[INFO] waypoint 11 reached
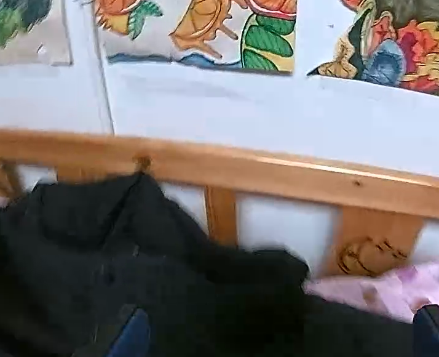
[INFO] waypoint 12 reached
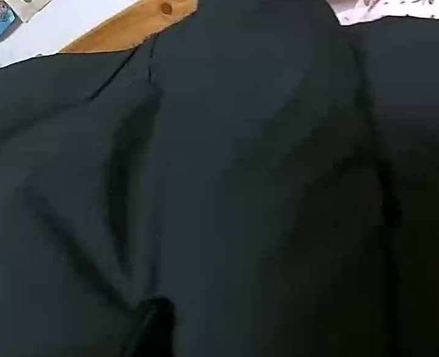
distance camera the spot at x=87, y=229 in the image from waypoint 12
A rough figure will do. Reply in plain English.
It's 13 centimeters away.

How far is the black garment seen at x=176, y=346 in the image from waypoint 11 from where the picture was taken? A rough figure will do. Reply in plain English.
That's 26 centimeters.

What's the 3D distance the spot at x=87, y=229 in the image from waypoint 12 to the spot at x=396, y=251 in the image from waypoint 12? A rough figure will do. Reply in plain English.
About 10 centimeters apart.

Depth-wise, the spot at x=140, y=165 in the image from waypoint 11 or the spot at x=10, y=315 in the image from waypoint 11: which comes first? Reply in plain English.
the spot at x=10, y=315 in the image from waypoint 11

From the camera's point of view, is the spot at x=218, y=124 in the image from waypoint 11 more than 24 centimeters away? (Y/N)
Y

